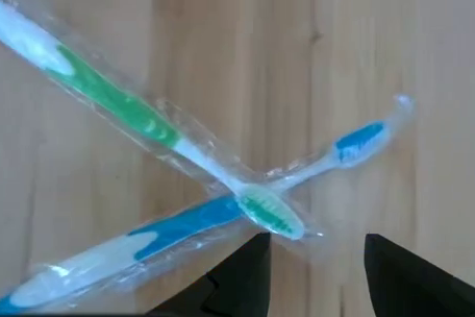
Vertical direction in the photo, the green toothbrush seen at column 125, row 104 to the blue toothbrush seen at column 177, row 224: down.
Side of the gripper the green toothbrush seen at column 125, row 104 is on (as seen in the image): left
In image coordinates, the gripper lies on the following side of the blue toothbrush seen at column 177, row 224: right.
